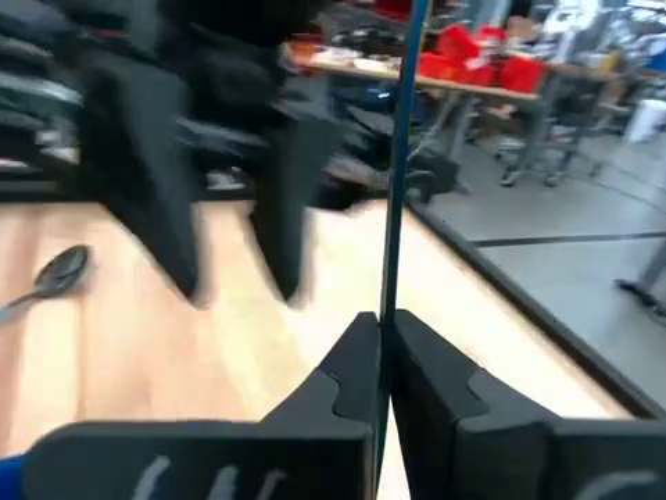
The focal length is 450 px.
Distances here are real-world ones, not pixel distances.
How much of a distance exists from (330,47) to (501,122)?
230.2 centimetres

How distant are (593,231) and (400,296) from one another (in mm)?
3177

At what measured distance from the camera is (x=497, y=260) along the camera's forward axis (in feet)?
8.338

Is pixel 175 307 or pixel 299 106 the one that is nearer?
pixel 299 106

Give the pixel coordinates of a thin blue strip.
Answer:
(398, 125)

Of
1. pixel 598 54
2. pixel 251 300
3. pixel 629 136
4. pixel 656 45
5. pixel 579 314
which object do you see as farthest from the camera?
pixel 629 136

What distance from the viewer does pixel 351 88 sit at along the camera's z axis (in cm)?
335.5

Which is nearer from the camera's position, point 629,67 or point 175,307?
point 175,307

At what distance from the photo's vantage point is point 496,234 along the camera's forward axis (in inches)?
111.07

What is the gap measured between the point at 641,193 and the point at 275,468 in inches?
192.20

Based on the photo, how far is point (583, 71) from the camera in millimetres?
3183

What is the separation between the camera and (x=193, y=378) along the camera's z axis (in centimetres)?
38.0

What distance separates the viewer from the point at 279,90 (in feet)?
0.626

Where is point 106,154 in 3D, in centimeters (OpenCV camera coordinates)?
(-7.8, -3.2, 15.3)

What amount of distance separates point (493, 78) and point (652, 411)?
2926 mm

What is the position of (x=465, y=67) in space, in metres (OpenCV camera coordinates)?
(0.833, -1.148, 2.816)

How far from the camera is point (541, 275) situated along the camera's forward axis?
248.9cm

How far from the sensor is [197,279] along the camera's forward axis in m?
0.130
